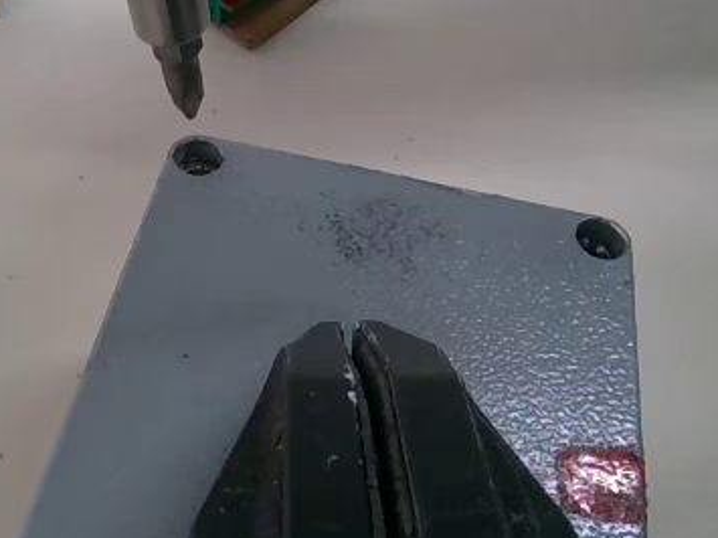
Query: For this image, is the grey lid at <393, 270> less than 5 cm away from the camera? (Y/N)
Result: N.
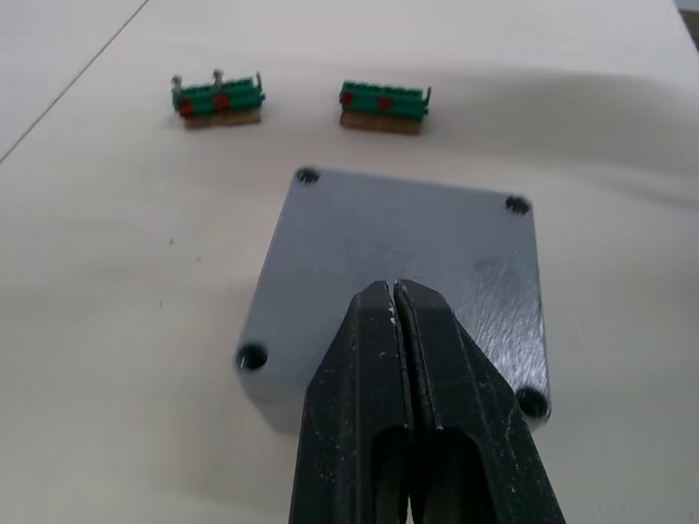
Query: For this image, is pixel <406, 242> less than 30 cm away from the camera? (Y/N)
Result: Y.
